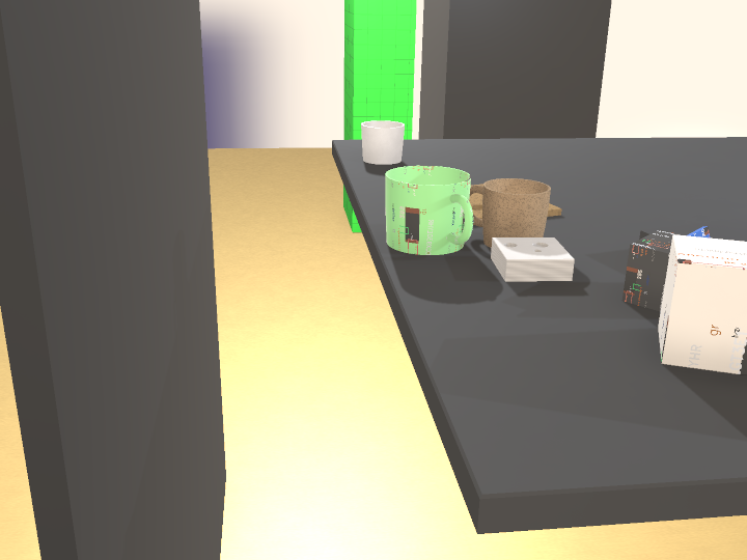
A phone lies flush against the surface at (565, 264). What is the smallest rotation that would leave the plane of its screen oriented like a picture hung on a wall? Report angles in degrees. 2°
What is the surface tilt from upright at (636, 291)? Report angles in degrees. 0°
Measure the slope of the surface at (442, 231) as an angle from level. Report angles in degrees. 88°
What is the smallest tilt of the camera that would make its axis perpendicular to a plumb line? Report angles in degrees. 21°
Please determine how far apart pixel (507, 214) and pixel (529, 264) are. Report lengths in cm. 10 centimetres
